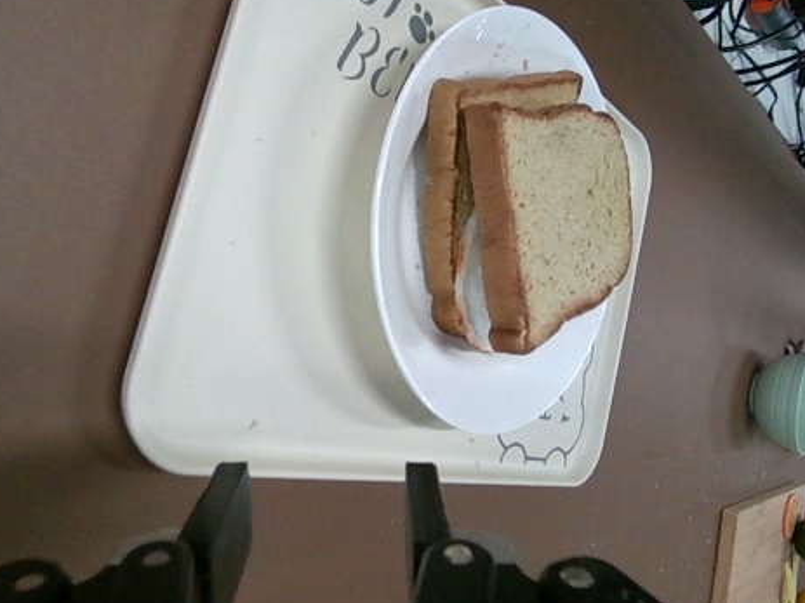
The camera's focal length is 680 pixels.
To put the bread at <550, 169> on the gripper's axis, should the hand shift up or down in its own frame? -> up
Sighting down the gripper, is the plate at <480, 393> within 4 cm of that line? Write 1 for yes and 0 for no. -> 0
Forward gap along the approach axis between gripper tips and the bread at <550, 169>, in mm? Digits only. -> 182
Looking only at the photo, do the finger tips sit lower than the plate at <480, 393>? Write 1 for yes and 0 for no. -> 1
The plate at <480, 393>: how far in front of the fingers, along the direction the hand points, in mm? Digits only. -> 200
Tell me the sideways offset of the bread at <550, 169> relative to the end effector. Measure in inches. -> 4.0 to the right
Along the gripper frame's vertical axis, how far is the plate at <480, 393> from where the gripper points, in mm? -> 36 down
